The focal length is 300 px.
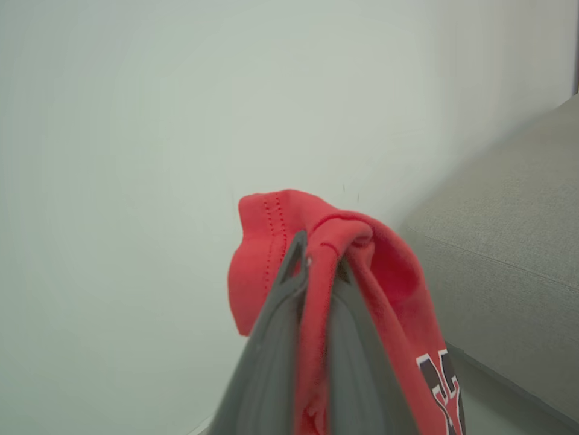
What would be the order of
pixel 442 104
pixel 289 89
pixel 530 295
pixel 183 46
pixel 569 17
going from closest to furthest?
pixel 530 295 < pixel 183 46 < pixel 289 89 < pixel 442 104 < pixel 569 17

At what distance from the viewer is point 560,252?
1.224ft

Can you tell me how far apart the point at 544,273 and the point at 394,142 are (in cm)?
43.9

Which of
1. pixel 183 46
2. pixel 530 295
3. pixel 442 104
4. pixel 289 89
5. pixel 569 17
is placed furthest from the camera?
pixel 569 17

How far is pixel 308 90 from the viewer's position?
1.856 feet

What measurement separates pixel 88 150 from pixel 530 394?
0.79m

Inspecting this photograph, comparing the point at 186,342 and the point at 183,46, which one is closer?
the point at 183,46

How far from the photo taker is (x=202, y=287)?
548 millimetres

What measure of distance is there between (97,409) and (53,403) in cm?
7.0

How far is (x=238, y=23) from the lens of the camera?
18.83 inches

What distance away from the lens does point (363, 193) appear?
69.5 cm

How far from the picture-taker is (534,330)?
1.243 feet

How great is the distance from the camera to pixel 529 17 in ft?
2.85

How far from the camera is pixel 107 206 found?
17.69 inches

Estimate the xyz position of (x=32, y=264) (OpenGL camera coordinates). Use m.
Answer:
(-0.362, -0.066, -0.418)

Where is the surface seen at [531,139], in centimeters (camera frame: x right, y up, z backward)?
(60.1, 19.4, -66.8)

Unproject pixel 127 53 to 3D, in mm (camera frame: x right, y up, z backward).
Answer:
(-224, 228, -418)

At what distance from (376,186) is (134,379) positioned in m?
0.65

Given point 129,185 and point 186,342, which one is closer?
point 129,185

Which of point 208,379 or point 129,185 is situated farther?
point 208,379

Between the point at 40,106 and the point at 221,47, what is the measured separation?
0.26 metres

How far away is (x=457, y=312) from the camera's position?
1.605 feet

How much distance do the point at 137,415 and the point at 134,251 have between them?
325 millimetres
